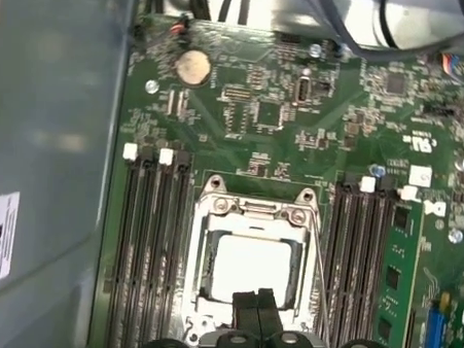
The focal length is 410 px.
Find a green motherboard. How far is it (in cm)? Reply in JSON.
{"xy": [396, 147], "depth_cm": 24.6}
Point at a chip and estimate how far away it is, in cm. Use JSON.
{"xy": [396, 82], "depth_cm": 24.7}
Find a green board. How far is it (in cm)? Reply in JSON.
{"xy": [396, 116], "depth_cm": 24.7}
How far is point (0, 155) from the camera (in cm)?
12.8
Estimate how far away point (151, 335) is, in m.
0.242
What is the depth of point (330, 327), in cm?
24.3
